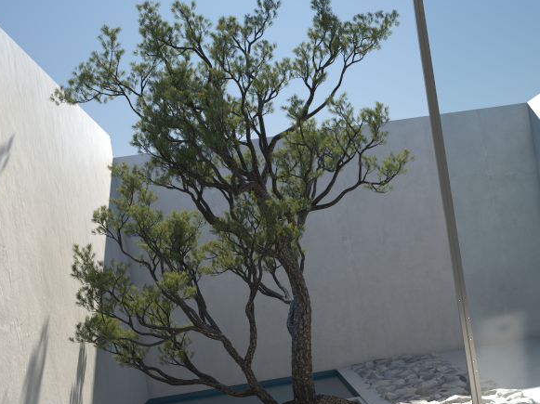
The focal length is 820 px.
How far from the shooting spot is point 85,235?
285 inches

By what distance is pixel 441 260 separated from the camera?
31.0 ft

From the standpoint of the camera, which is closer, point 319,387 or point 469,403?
point 469,403

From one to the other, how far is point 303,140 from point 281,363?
4.44m

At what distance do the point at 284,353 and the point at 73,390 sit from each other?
149 inches

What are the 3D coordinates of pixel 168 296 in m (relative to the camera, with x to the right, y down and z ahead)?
(-0.79, 0.74, 6.45)

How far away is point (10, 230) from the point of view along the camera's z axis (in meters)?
5.06

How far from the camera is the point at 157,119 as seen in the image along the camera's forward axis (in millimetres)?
5293

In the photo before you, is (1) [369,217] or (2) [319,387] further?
(1) [369,217]

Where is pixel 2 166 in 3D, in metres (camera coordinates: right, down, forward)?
(-1.60, -0.20, 5.13)

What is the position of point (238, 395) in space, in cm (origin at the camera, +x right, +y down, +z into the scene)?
(-25, 154, 647)

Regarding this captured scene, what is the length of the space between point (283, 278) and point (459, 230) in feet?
19.3

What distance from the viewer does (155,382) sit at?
30.4ft

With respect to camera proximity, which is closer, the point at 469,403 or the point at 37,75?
the point at 469,403

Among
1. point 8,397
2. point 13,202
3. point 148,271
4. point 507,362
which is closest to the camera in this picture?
point 507,362

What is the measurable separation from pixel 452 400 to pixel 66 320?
2872 mm

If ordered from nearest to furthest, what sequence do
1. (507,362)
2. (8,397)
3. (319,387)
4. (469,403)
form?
1. (507,362)
2. (8,397)
3. (469,403)
4. (319,387)

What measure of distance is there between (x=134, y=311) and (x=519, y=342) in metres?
2.86

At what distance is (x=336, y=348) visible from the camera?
933cm

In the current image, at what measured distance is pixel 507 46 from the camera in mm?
3684

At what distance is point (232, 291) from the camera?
9380 mm

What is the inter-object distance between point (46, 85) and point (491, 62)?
410 cm

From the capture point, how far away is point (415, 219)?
950 cm
